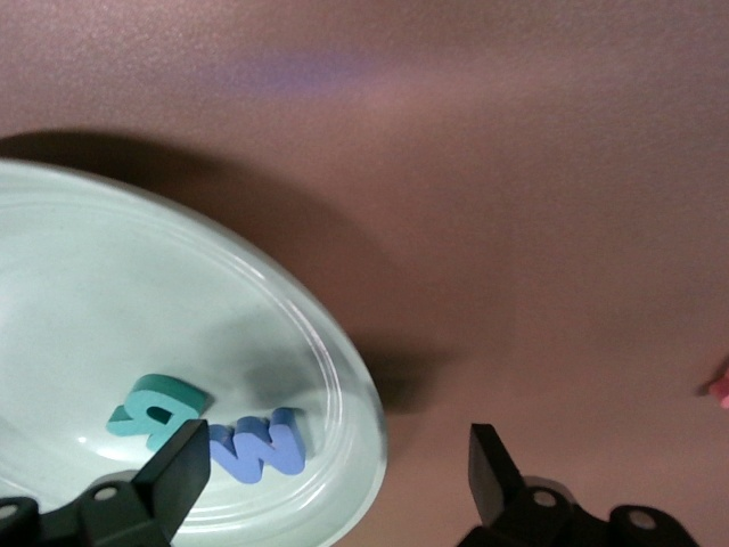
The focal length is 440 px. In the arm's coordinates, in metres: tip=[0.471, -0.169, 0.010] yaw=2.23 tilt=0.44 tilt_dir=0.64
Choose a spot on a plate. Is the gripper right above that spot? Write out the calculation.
Plate: at (125, 287)
Spot straight below the gripper: (340, 436)
Offset right in the image ~ -0.067 m
Offset up in the image ~ 0.063 m
Image right, in the arm's axes = (cos(yaw), sin(yaw)) = (cos(2.23), sin(2.23)) = (-0.612, 0.790)
Image up, in the arm's axes = (-sin(yaw), cos(yaw)) = (-0.790, -0.612)
Move = offset right * image right + offset up * image up = -0.067 * (-0.612, 0.790) + 0.063 * (-0.790, -0.612) = (-0.009, -0.091) m
New position = tip + move = (0.471, -0.169) + (-0.009, -0.091) = (0.462, -0.260) m
Length of the move = sqrt((-0.009)**2 + (-0.091)**2) = 0.091 m
Lined up (within 0.02 m)? 0.091 >= 0.02, so no
